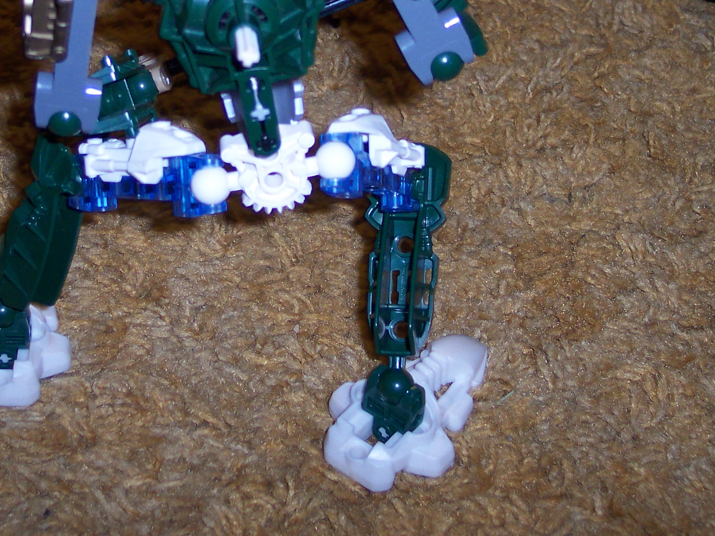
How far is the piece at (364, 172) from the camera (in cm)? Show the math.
Opposite edges: (320, 178), (419, 207)
True size ≈ 2.8 cm
Size in the image = sqrt((419 - 320)^2 + (207 - 178)^2) = 103 px
Focal length ≈ 1370 px
Distance = focal length * true size / size in the image = 1370 * 2.8 / 103 = 37.2 cm
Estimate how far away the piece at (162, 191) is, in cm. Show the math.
Opposite edges: (82, 180), (221, 161)
True size ≈ 3.8 cm
Size in the image = sqrt((221 - 82)^2 + (180 - 161)^2) = 140 px
Distance = focal length * true size / size in the image = 1370 * 3.8 / 140 = 37.2 cm
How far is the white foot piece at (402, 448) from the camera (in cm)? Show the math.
Opposite edges: (324, 454), (483, 377)
True size ≈ 5.1 cm
Size in the image = sqrt((483 - 324)^2 + (454 - 377)^2) = 177 px
Distance = focal length * true size / size in the image = 1370 * 5.1 / 177 = 39.5 cm
